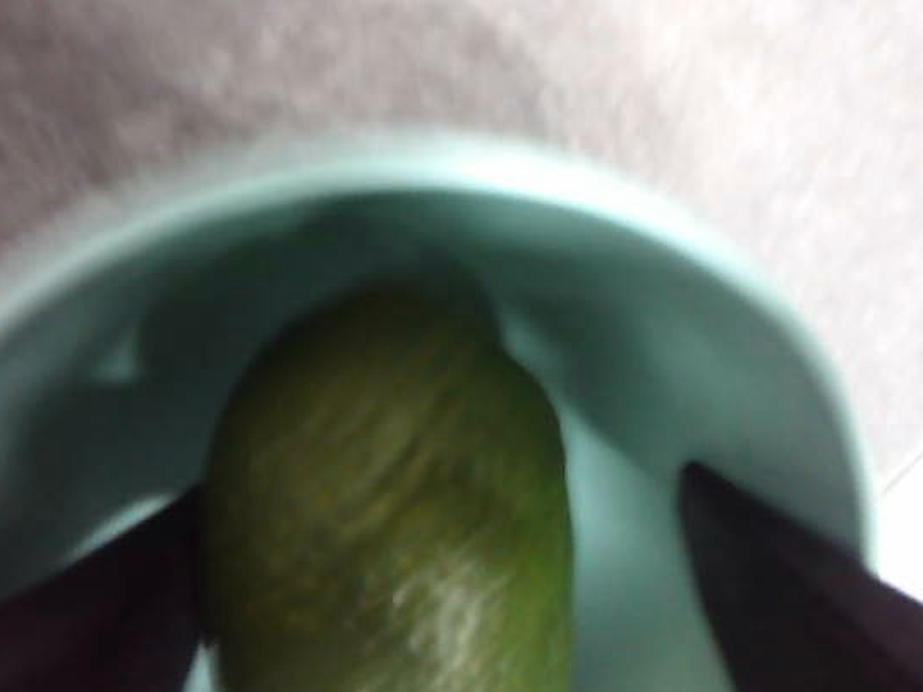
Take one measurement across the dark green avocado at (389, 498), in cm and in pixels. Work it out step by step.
Actual size ≈ 4.4 cm
Opposite edges: (203, 498), (567, 498)
Size in pixels = 567 - 203 = 364 px
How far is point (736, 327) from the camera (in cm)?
13.7
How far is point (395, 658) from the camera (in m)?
0.080
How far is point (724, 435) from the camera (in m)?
0.128
